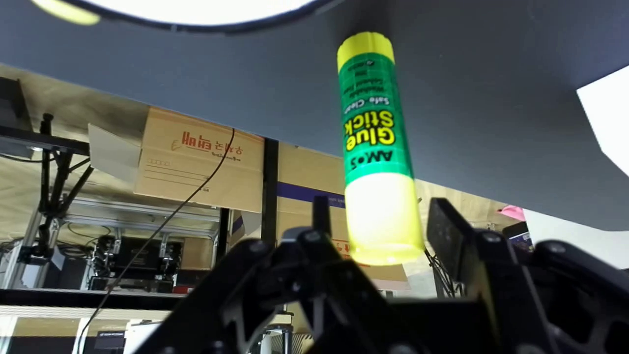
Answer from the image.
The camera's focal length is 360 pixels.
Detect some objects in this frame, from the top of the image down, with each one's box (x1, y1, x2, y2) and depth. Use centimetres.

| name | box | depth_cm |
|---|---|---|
| yellow object | [337, 32, 424, 266] | 14.9 |
| white paper | [577, 66, 629, 176] | 22.3 |
| cardboard box | [89, 107, 263, 212] | 119.7 |
| white paper | [88, 124, 141, 185] | 121.7 |
| cardboard box | [277, 143, 410, 290] | 142.0 |
| cardboard box | [180, 237, 213, 270] | 294.5 |

